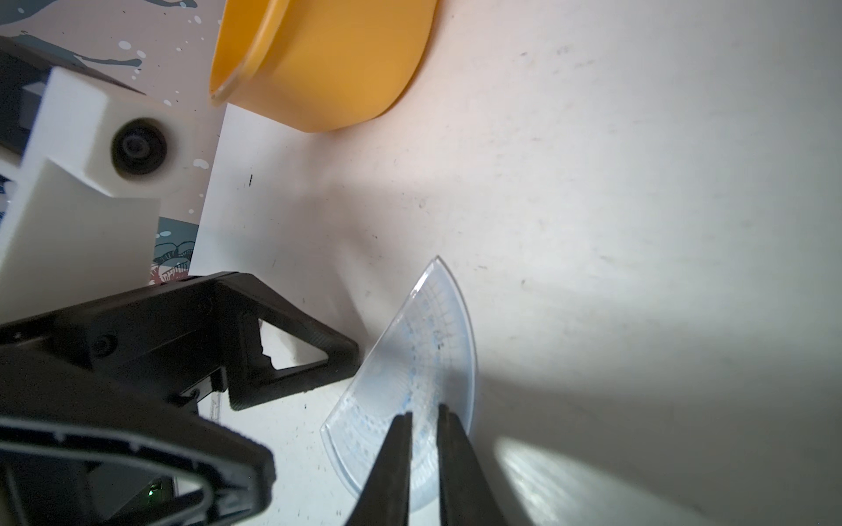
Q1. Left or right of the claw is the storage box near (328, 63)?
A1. Left

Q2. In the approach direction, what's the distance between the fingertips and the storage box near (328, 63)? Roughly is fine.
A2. 3 inches

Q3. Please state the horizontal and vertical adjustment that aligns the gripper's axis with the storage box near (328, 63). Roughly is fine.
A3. Left: 2 inches and up: 4 inches

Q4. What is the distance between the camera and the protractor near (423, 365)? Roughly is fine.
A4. 4 inches

